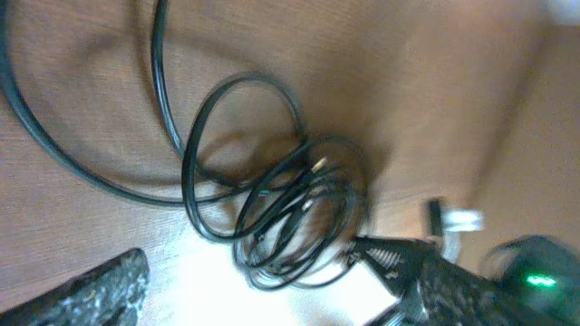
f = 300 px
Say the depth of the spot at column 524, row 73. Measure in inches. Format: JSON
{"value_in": 26.9}
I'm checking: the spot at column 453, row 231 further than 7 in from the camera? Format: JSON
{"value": true}
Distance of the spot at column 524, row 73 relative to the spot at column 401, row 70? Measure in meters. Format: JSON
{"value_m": 0.567}
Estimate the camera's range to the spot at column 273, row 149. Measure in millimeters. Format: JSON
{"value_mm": 240}
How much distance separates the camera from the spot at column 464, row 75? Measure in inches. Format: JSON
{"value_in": 17.7}
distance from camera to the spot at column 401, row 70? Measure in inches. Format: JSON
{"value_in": 12.8}
